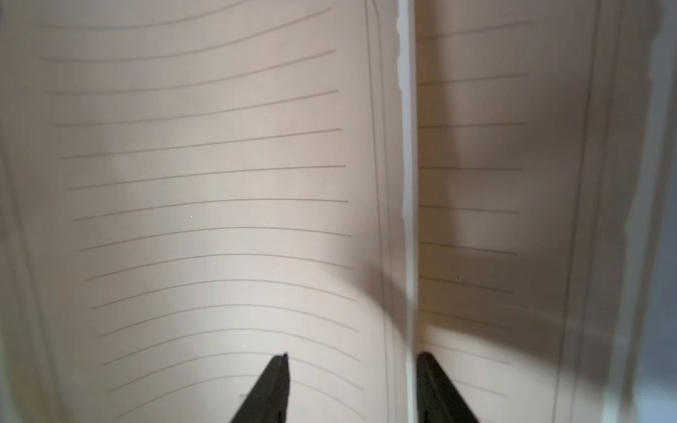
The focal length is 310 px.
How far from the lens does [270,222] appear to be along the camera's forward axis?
0.410 feet

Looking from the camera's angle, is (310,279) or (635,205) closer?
(635,205)

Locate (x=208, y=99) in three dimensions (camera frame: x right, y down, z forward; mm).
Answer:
(-50, -40, 118)

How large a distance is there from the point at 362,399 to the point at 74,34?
0.17 m

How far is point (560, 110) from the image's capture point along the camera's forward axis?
3.09 inches

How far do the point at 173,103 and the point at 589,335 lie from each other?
0.524 ft

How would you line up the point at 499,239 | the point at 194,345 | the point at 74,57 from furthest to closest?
the point at 194,345
the point at 74,57
the point at 499,239

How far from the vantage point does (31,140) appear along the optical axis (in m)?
0.12

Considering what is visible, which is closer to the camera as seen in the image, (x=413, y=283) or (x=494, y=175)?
(x=494, y=175)

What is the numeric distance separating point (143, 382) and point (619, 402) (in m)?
0.18

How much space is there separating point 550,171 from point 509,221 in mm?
17

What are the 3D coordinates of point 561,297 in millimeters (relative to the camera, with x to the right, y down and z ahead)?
(65, 23, 90)

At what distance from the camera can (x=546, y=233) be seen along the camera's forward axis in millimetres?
88

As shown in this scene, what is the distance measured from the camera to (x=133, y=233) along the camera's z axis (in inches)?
5.33

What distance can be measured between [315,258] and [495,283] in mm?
64

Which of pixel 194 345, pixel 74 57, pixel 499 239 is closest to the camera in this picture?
pixel 499 239

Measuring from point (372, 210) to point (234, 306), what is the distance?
82mm

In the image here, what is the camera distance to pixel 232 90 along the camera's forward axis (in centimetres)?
11.4

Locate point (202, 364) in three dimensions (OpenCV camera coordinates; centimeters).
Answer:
(-6.6, 7.0, 15.6)

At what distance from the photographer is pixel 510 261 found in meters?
0.09

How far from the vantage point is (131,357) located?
0.15 metres

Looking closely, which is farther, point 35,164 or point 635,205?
point 35,164

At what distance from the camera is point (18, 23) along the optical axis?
4.26 inches
